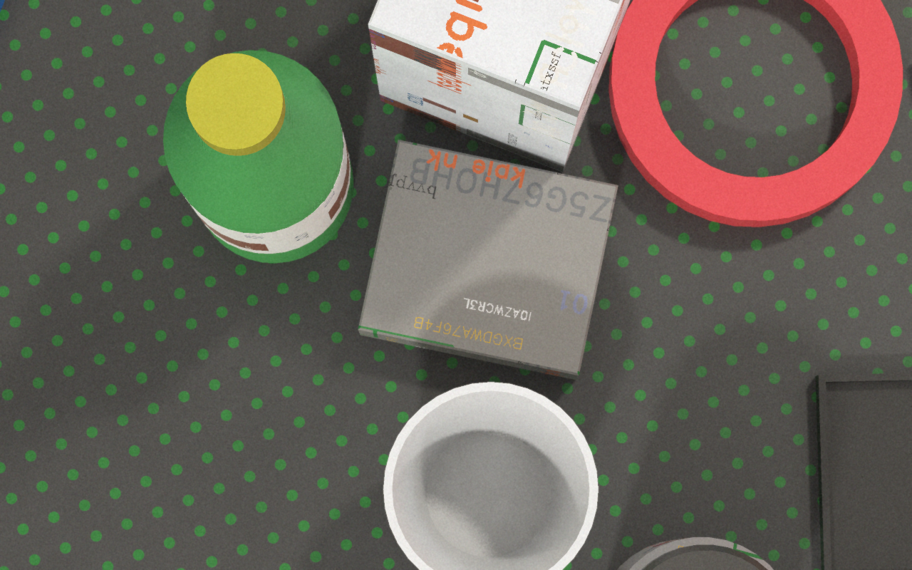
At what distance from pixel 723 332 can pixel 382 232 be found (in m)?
0.136

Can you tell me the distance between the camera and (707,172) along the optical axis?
4.183 feet

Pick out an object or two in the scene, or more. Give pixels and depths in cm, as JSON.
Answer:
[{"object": "cup", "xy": [490, 482], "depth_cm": 128.5}]

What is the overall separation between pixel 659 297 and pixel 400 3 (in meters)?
0.223

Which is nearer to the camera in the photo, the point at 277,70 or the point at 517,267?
the point at 277,70

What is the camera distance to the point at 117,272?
1296 millimetres

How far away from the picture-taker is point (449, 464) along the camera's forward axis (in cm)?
128.6

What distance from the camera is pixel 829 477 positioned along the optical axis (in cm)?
128.7

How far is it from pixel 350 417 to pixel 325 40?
0.469ft

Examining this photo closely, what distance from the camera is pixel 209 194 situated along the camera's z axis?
3.754 feet

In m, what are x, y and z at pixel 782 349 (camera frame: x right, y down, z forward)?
(0.123, 0.024, 1.294)

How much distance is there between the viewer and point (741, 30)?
130.3cm

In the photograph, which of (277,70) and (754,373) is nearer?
(277,70)

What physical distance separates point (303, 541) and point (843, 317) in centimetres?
21.9

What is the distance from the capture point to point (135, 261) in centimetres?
129.6

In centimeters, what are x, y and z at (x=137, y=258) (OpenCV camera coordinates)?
(-12.0, -1.0, 129.6)

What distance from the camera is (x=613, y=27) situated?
3.746 ft
